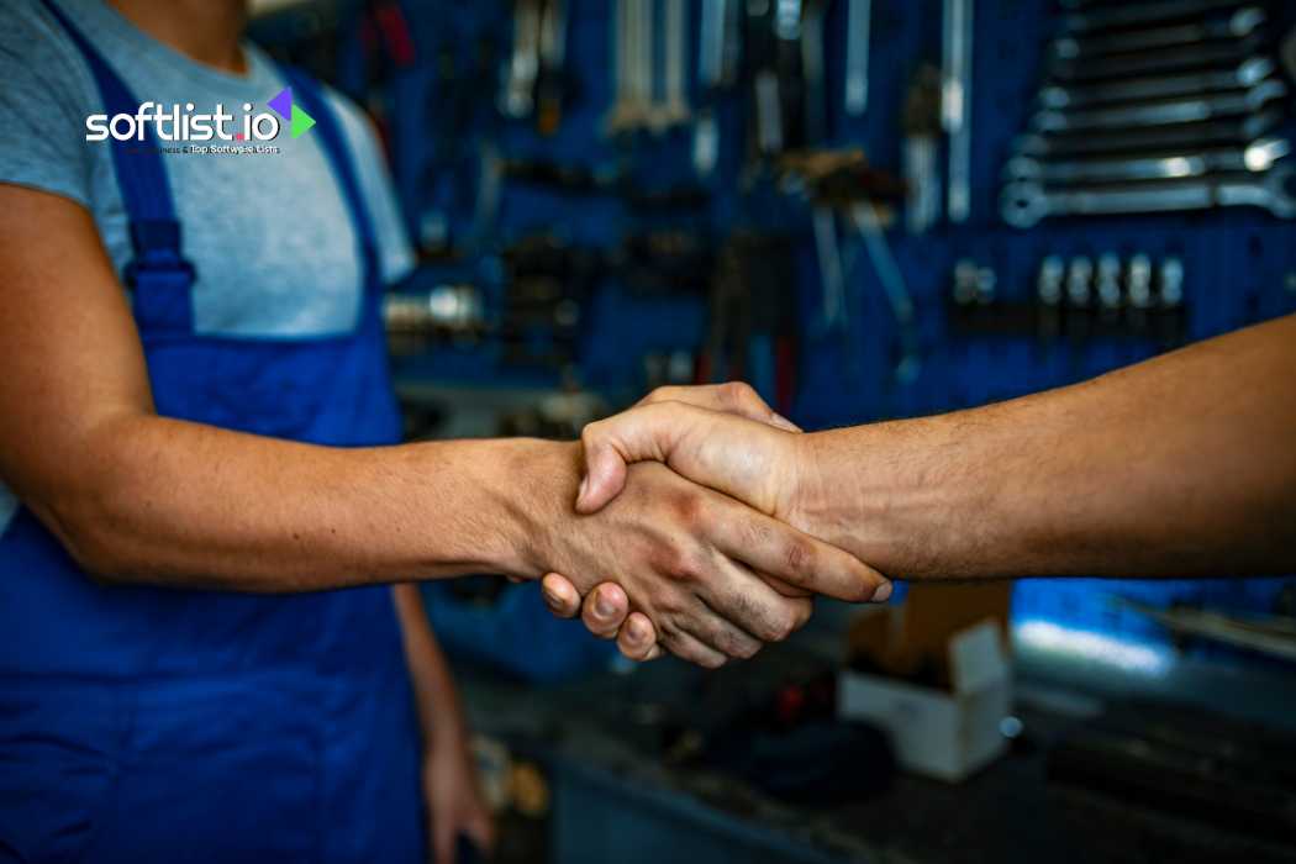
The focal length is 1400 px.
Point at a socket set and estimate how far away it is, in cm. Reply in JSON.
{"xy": [1079, 299], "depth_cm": 146.3}
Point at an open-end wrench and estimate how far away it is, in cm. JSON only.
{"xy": [1150, 137], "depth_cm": 141.0}
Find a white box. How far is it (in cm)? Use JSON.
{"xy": [939, 712], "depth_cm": 130.5}
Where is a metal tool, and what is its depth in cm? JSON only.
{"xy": [1152, 166], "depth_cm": 141.8}
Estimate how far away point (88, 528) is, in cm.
89.9
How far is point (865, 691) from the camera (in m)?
1.357
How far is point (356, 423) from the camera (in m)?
1.154
